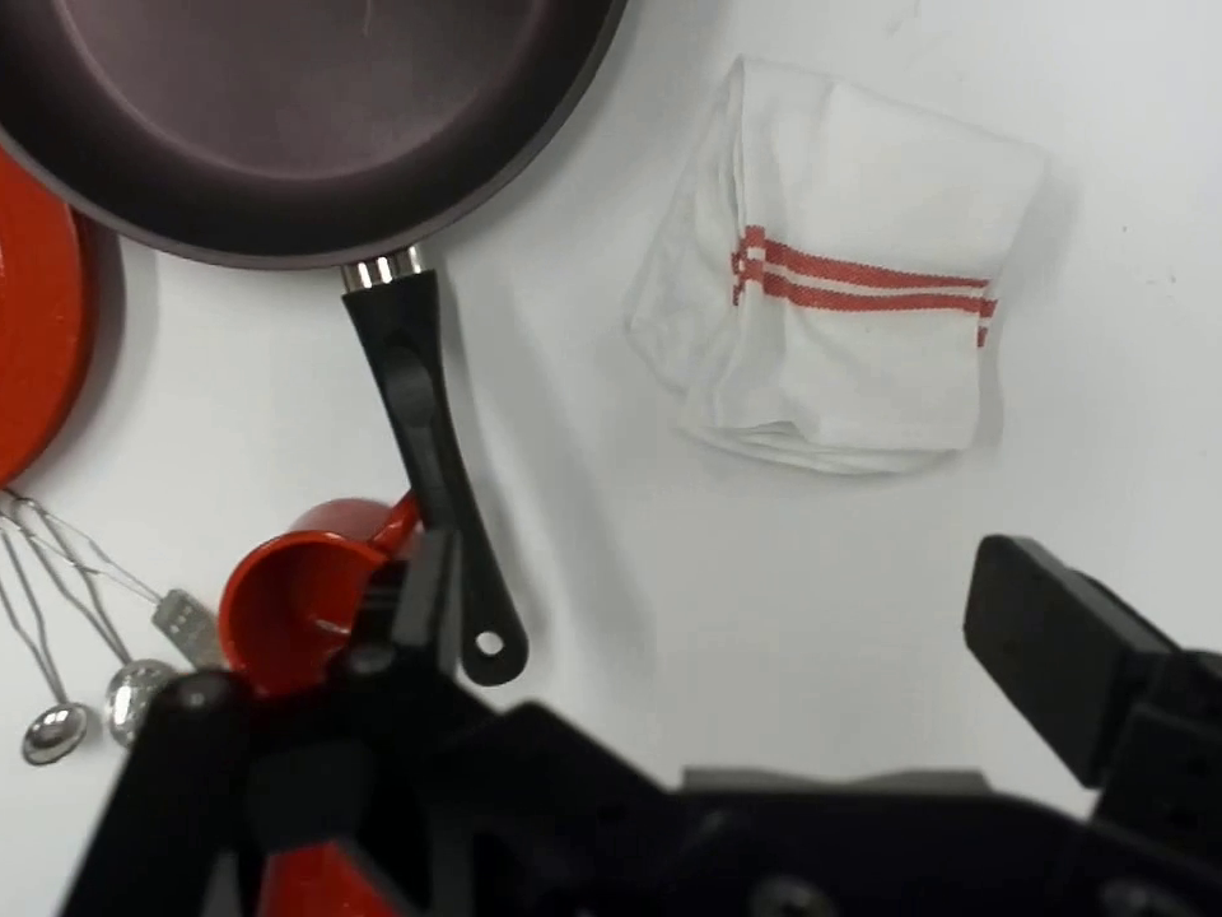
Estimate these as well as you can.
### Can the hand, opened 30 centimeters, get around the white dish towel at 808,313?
Yes

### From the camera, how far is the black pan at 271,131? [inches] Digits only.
17.4

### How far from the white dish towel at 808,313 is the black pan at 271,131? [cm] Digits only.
26.6

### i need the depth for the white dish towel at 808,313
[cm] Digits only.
43.4

